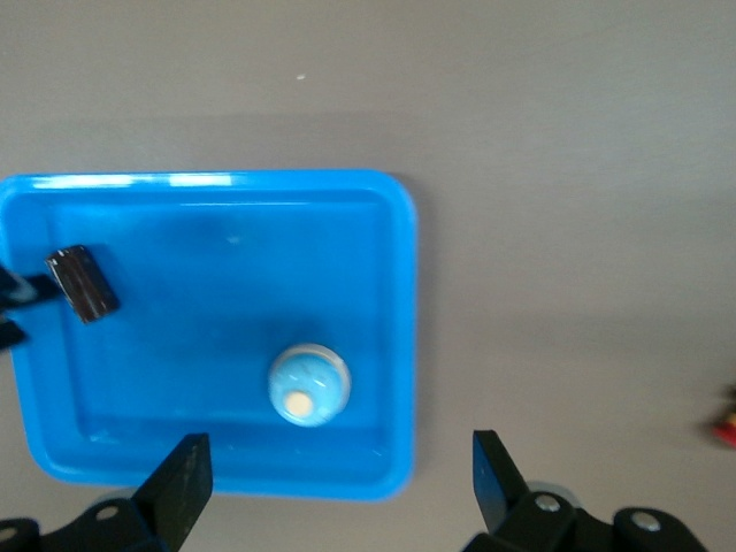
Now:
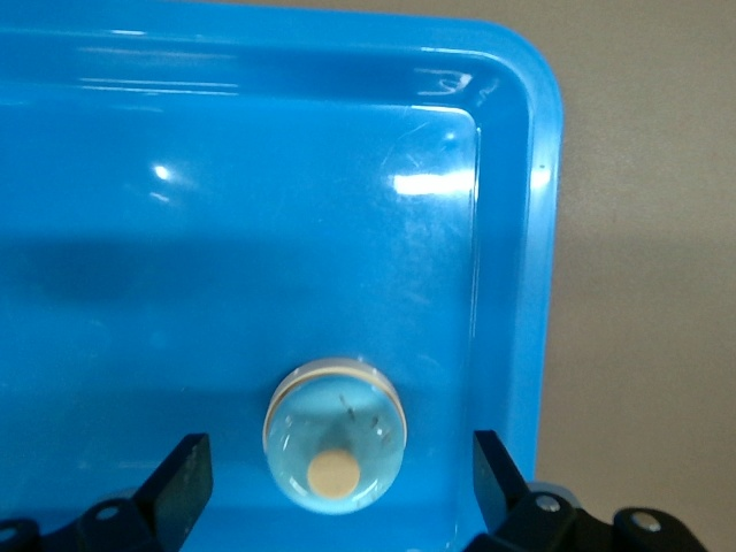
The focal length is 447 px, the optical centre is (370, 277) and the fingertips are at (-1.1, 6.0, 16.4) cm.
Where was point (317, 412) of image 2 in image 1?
[291, 372]
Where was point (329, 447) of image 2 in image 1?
[296, 390]
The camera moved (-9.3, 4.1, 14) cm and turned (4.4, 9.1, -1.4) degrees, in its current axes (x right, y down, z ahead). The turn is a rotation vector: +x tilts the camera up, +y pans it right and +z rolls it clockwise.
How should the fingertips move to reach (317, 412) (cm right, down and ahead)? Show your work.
Same point in image 1: (291, 372)
Lens distortion: small
Corrected for the turn = (291, 372) rotated by (-4.4, -9.1, 1.4) degrees = (210, 411)
Shift in x = 210 − 317 = -107 px
Pixels from centre = 210 − 370 = -160 px
Depth = (focal length × move right − pixels from centre × move ahead) / shift = (447 × (-9.3) − (-160) × 14) / (-107) = (-4157.1 − (-2240)) / (-107) = -1917.1 / (-107) = 17.9 cm
Right of the camera = (x − centre x) × depth / focal length = (317 − 370) × 17.9 / 447 = -2.1 cm
Down from the camera = (y − centre y) × depth / focal length = (412 − 277) × 17.9 / 447 = 5.4 cm
From the fingertips = (right, down, depth) − fingertips = (-2.1, 5.4, 17.9) − (-1.1, 6.0, 16.4) = (-1.0, -0.6, 1.5) cm
Is that point where the fingertips would close? no
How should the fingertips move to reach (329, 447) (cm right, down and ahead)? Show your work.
Same point in image 1: (296, 390)
Lens distortion: small
Corrected for the turn = (296, 390) rotated by (-4.4, -9.1, 1.4) degrees = (214, 430)
Shift in x = 214 − 329 = -115 px
Pixels from centre = 214 − 370 = -156 px
Depth = (focal length × move right − pixels from centre × move ahead) / shift = (447 × (-9.3) − (-156) × 14) / (-115) = (-4157.1 − (-2184)) / (-115) = -1973.1 / (-115) = 17.2 cm
Right of the camera = (x − centre x) × depth / focal length = (329 − 370) × 17.2 / 447 = -1.6 cm
Down from the camera = (y − centre y) × depth / focal length = (447 − 277) × 17.2 / 447 = 6.5 cm
From the fingertips = (right, down, depth) − fingertips = (-1.6, 6.5, 17.2) − (-1.1, 6.0, 16.4) = (-0.5, 0.5, 0.8) cm
Is that point where the fingertips would close? maybe
